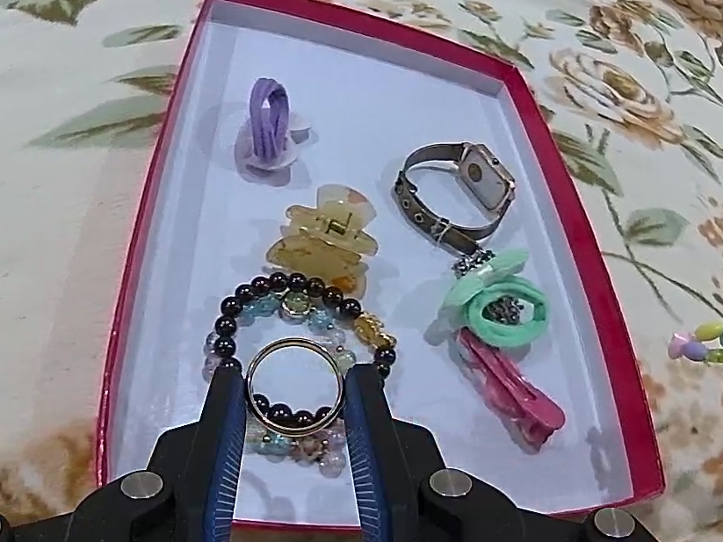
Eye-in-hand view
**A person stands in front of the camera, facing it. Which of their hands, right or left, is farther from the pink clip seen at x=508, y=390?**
Right

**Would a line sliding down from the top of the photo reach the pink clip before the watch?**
No

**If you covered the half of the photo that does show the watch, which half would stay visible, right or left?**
Left

